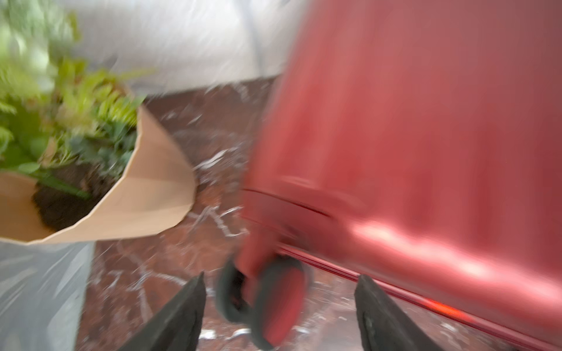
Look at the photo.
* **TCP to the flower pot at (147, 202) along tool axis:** 14.7 centimeters
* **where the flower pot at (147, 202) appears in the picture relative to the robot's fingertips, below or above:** above
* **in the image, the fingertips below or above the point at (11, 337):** above
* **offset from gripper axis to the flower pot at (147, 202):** left 16.9 centimeters; down 5.6 centimeters
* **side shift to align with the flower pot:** left 16.9 centimeters
